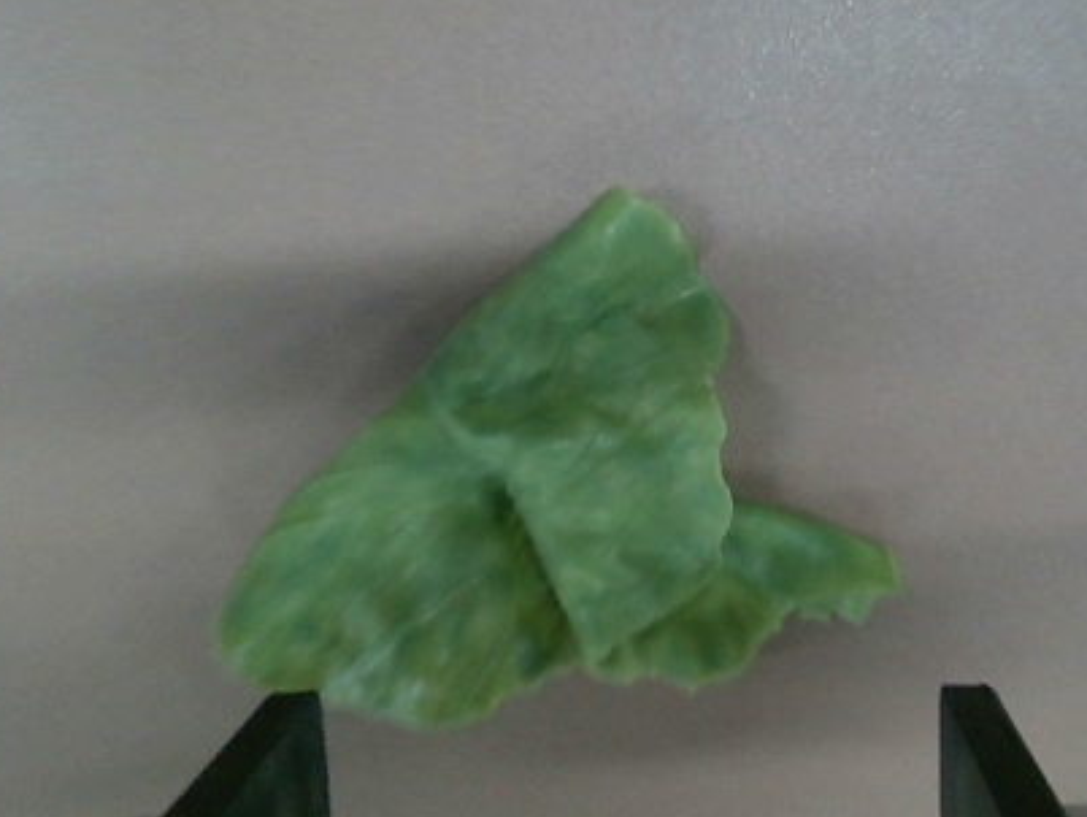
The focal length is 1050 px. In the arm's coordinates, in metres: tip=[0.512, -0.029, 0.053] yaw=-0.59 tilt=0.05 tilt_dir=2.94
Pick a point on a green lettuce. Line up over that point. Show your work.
Green lettuce: pixel (531, 520)
Where the gripper would land: (659, 581)
Error right in the image ≈ -0.026 m
Error up in the image ≈ 0.013 m
Image right, in the arm's axes = (cos(yaw), sin(yaw)) = (cos(-0.59), sin(-0.59)) = (0.831, -0.556)
Image up, in the arm's axes = (-sin(yaw), cos(yaw)) = (0.556, 0.831)
Move = error right × image right + error up × image up = -0.026 × (0.831, -0.556) + 0.013 × (0.556, 0.831) = (-0.014, 0.025) m
Goal = tip + move = (0.512, -0.029) + (-0.014, 0.025) = (0.498, -0.004) m
Length of the move = √((-0.014)² + 0.025²) = 0.029 m
Lined up before the move (within 0.02 m)? 0.029 ≥ 0.02, so no
